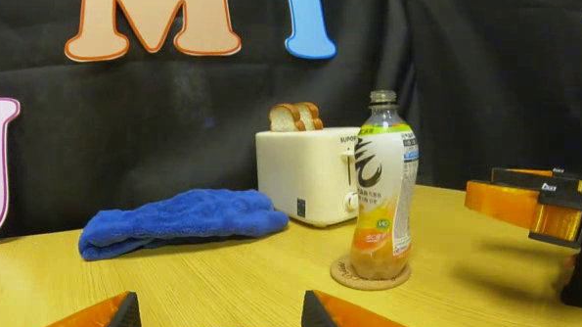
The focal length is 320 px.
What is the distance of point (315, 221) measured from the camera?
1.502ft

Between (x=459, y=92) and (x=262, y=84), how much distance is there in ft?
2.020

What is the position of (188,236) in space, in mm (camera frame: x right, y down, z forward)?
(-141, 118, 413)

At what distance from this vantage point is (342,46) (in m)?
0.788

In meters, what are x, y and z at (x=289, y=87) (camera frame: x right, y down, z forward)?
(0.000, -0.198, 0.707)

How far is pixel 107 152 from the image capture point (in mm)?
502

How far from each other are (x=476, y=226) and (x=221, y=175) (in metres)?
0.497

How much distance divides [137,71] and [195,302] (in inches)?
18.59

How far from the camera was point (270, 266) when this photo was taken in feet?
1.137

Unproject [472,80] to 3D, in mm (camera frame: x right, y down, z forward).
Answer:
(566, -269, 804)

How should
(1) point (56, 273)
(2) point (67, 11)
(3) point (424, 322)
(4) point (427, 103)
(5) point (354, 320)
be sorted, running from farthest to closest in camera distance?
(4) point (427, 103)
(2) point (67, 11)
(1) point (56, 273)
(3) point (424, 322)
(5) point (354, 320)

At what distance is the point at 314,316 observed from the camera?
133 millimetres

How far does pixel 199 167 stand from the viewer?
61.3 centimetres

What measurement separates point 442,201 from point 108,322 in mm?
616

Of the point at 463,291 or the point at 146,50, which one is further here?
the point at 146,50

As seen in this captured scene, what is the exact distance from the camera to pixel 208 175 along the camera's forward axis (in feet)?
2.047

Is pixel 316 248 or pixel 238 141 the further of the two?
pixel 238 141

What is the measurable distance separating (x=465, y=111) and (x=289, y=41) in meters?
0.575

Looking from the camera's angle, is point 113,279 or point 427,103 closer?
point 113,279

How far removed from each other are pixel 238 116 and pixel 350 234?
1.201 feet

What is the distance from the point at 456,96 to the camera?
85.4 centimetres

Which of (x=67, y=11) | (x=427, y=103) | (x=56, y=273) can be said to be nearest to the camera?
(x=56, y=273)

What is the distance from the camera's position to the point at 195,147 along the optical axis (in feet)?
1.984
